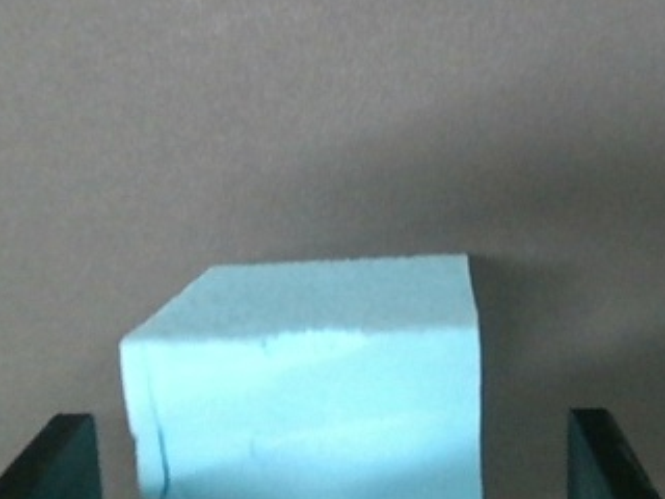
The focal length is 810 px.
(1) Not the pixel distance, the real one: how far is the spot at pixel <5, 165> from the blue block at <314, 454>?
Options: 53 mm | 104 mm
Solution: 104 mm
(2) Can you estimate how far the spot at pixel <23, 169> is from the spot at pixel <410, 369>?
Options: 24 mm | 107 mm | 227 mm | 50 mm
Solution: 107 mm
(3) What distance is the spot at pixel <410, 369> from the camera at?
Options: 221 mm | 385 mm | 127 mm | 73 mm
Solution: 127 mm
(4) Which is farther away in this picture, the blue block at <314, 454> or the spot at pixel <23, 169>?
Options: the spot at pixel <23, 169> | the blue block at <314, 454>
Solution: the spot at pixel <23, 169>
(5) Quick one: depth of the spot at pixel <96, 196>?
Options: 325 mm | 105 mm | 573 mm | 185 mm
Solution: 185 mm
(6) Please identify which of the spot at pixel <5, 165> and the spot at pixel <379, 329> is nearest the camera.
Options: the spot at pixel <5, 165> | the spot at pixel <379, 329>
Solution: the spot at pixel <379, 329>
